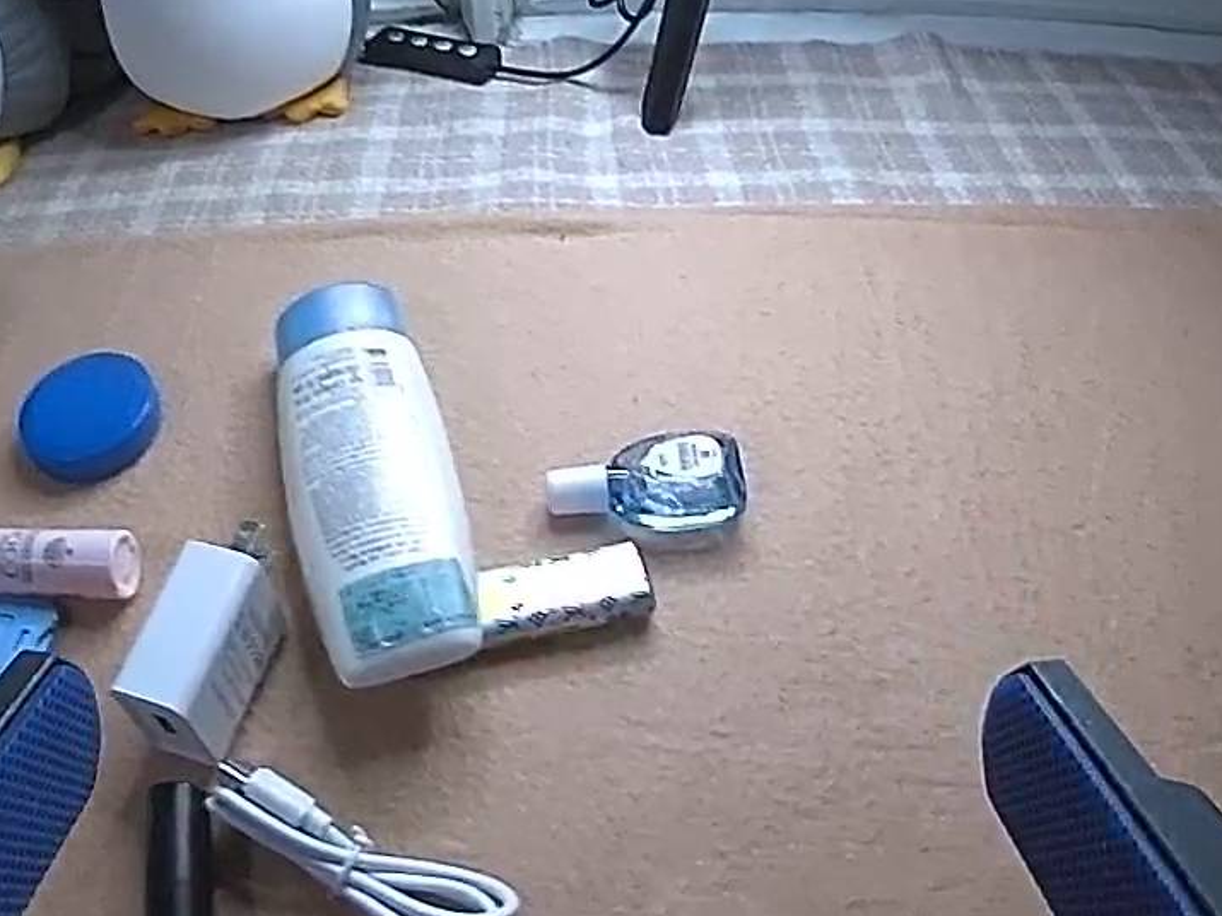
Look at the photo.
**If the photo were mistakenly rotated 180 degrees and then flipped left-to-right, which side of centre would the white bottle at column 375, row 501 be on, left or right?
A: right
B: left**
B

**Moving a pointer leftward across the image, is the black cylinder at column 175, row 841 reached after the white bottle at column 375, row 501?
A: no
B: yes**
B

**Suppose the image is cut in two down the middle and only the left piece is saved. Is the black cylinder at column 175, row 841 in the saved piece?
A: no
B: yes**
B

**Would a camera move just long enough to touch the light-blue cap at column 337, row 308 be too short to touch the black cylinder at column 175, row 841?
A: yes
B: no**
B

**After applying np.flipud to the image, which would appear lower, the light-blue cap at column 337, row 308 or the white bottle at column 375, row 501?
A: the white bottle
B: the light-blue cap**
B

